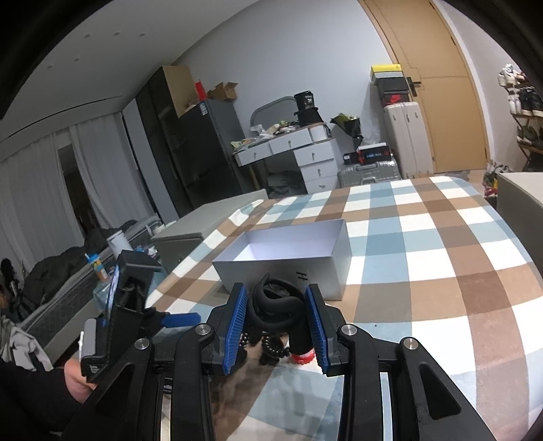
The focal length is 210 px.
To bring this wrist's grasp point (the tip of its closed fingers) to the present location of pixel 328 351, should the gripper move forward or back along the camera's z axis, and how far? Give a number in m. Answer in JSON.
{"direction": "back", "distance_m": 0.066}

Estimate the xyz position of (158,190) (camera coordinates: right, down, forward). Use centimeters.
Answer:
(-181.5, -67.9, 278.4)

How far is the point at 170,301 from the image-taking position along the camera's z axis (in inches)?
14.11

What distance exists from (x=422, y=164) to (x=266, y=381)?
69.44 inches

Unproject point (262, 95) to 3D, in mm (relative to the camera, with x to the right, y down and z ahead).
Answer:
(-164, -1577, 1986)

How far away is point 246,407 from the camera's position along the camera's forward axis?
141 mm

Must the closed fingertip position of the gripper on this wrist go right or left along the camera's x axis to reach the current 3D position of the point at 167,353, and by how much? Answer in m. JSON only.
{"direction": "left", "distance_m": 0.042}

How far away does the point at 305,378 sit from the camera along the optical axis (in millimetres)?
157

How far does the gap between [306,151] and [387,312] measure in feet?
5.672

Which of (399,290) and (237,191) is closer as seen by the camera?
(399,290)

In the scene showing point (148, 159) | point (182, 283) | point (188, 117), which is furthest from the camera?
point (148, 159)

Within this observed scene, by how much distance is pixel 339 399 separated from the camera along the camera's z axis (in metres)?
0.127

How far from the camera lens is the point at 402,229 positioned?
0.316m

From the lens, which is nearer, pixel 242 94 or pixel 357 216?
pixel 357 216

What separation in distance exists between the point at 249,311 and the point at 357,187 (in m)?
0.591

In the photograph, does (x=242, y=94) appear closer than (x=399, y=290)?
No

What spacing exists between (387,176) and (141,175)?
3.345 m

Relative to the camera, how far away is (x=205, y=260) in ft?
1.599

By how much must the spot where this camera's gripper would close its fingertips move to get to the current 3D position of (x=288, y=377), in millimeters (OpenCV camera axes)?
(10, 97, 34)

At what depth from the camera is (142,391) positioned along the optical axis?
0.132ft

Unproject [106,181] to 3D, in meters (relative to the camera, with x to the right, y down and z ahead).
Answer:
(-2.676, -0.845, 2.384)

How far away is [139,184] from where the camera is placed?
2.802 m

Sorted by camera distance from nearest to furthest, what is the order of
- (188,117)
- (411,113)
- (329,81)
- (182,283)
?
(182,283), (411,113), (329,81), (188,117)

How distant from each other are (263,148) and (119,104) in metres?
2.650

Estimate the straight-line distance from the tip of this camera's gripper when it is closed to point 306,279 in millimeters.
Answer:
115

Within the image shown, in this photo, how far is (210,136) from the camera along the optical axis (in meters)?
1.947

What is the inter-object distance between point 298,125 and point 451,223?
5.838ft
